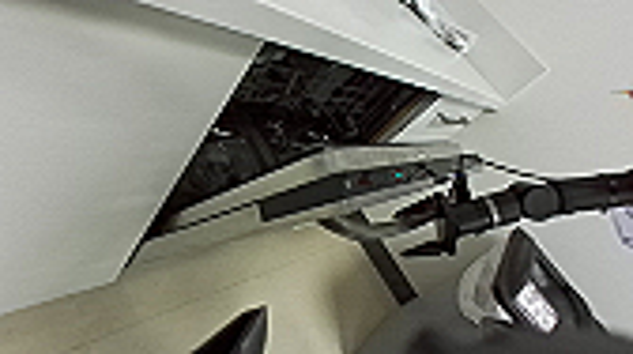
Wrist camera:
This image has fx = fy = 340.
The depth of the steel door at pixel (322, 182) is 427mm.
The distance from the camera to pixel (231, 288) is 1144mm.
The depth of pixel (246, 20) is 326mm.
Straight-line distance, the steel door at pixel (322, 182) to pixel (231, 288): 856mm.
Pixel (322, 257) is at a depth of 1497mm.
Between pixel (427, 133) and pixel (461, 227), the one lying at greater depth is pixel (427, 133).
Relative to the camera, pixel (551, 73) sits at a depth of 1135mm.
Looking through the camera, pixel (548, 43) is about 1130mm away.
